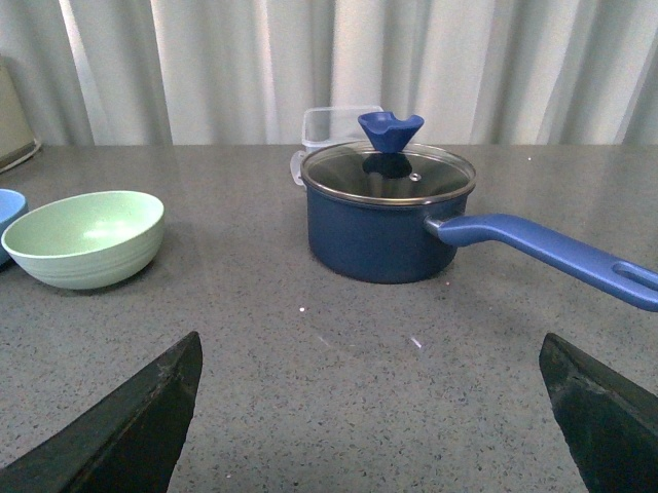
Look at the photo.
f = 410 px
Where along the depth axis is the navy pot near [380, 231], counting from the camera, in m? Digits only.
0.351
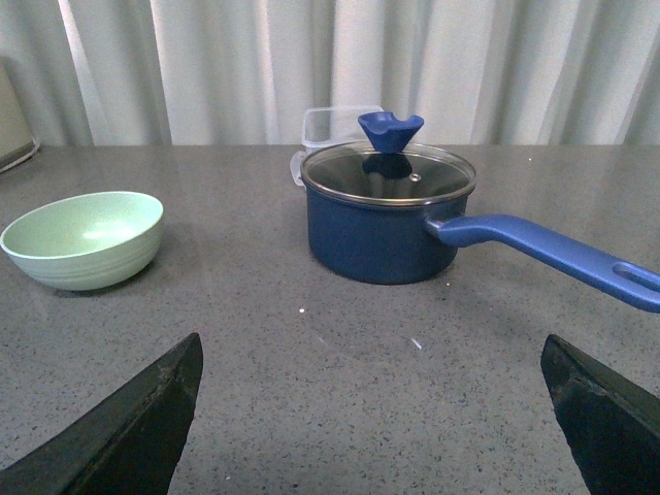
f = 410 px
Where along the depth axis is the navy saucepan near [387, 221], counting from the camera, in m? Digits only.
0.343
